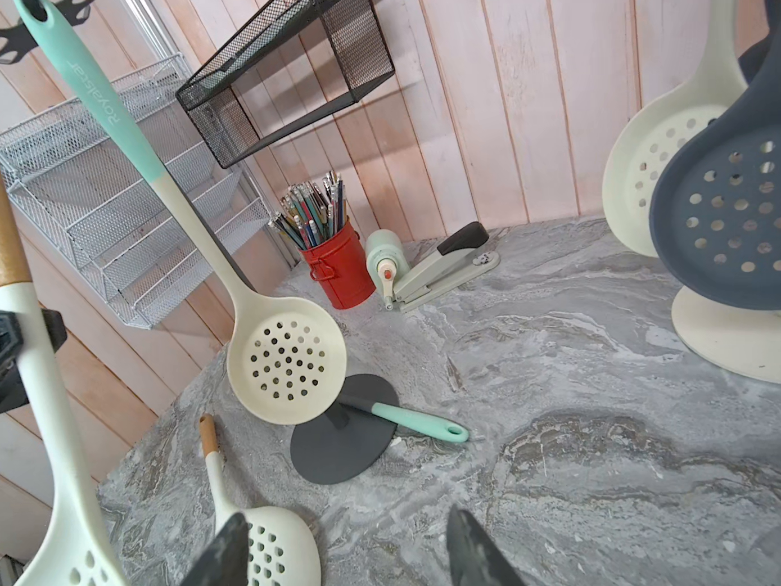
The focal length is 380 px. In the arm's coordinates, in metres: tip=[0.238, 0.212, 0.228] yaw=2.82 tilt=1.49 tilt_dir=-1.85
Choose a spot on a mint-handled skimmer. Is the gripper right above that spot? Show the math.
Mint-handled skimmer: pixel (286, 363)
Spot straight below the gripper: below the image
Gap right in the image ~ -0.109 m
Gap up in the image ~ 0.213 m
Image right, in the arm's axes = (cos(yaw), sin(yaw)) = (cos(2.82), sin(2.82)) = (-0.949, 0.316)
Image up, in the arm's axes = (-sin(yaw), cos(yaw)) = (-0.316, -0.949)
Move = gap right * image right + gap up * image up = -0.109 * (-0.949, 0.316) + 0.213 * (-0.316, -0.949) = (0.036, -0.237) m
Goal = tip + move = (0.238, 0.212) + (0.036, -0.237) = (0.274, -0.025) m
Length of the move = sqrt(0.036**2 + (-0.237)**2) = 0.240 m
Lined up (within 0.02 m)? 0.240 >= 0.02, so no
